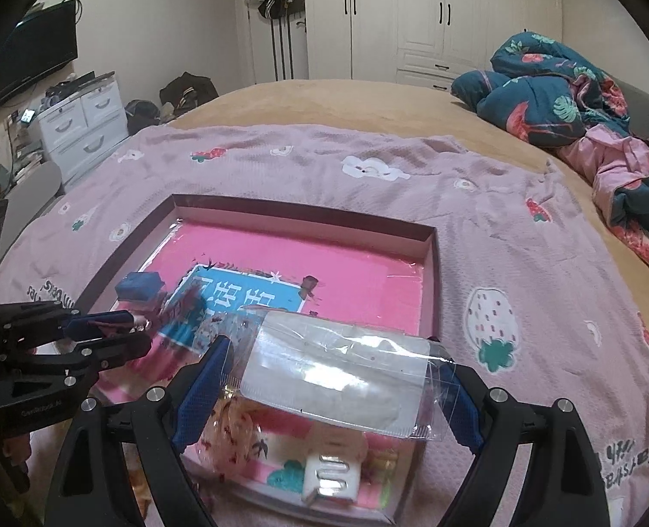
Measured from the camera, the spot at pixel (407,421) is 8 centimeters away.
Of the spot at pixel (503,206) and the spot at pixel (421,99), the one nearer the lens is the spot at pixel (503,206).
The camera sees the spot at pixel (369,298) at a depth of 21 centimeters.
Measured from the camera, the spot at pixel (167,390) is 7 centimeters away.
Looking through the camera, the spot at pixel (422,166) is about 37 centimeters away.
